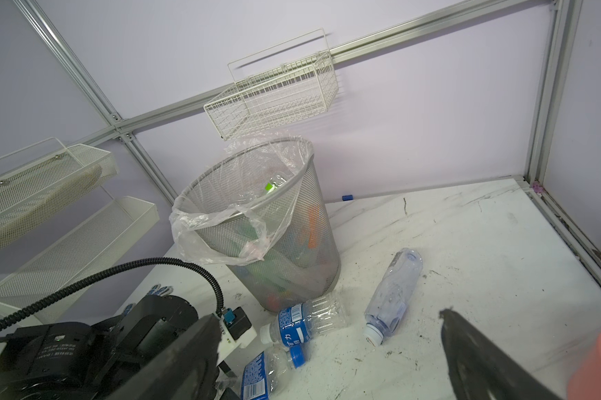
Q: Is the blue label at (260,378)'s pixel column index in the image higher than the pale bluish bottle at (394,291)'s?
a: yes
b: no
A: b
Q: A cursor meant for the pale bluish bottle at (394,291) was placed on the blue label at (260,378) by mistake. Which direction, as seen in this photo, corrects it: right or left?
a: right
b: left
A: a
